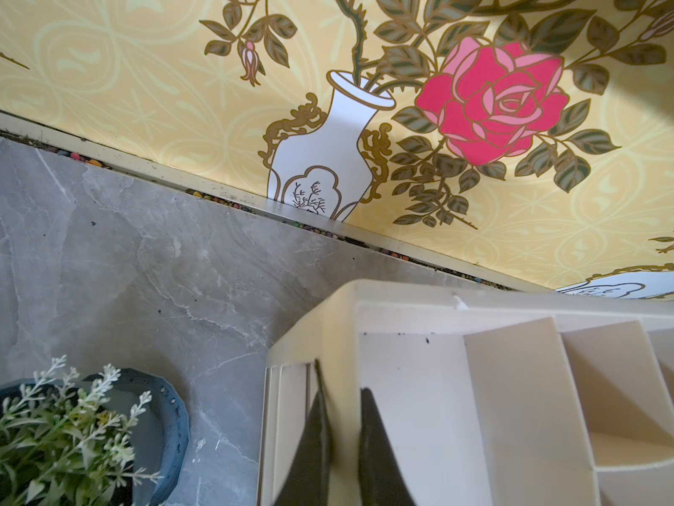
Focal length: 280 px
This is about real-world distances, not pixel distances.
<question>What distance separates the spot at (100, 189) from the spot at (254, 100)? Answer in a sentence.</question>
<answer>Measured in 3D, the distance from the spot at (100, 189) to the spot at (254, 100) is 22 cm.</answer>
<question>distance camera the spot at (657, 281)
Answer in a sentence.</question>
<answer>In camera coordinates, the spot at (657, 281) has a depth of 45 cm.</answer>
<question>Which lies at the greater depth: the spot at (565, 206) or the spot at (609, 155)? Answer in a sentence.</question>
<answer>Looking at the spot at (565, 206) and the spot at (609, 155), the one further back is the spot at (565, 206).</answer>
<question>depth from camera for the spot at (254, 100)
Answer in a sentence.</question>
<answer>The distance between the lens and the spot at (254, 100) is 27 cm.</answer>
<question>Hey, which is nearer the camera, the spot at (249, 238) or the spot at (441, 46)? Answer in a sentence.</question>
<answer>Of the spot at (249, 238) and the spot at (441, 46), the lower depth value goes to the spot at (441, 46).</answer>
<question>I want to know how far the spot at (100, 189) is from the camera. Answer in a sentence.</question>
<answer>Seen from the camera, the spot at (100, 189) lies at a depth of 34 cm.</answer>
